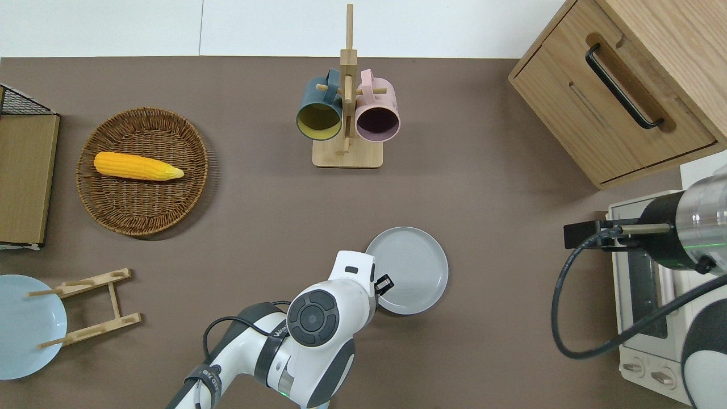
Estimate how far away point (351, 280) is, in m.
0.626
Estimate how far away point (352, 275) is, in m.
0.641
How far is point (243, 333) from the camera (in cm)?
55.2
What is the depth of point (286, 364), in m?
0.530
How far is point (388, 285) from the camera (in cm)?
74.7
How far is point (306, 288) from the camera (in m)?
0.529
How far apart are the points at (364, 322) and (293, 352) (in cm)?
13.4
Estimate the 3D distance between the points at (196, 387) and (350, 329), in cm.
19.8
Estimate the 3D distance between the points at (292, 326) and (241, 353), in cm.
9.9
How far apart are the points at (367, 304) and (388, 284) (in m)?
0.143
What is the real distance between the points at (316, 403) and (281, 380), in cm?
5.5
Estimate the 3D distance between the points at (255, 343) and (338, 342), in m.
0.122
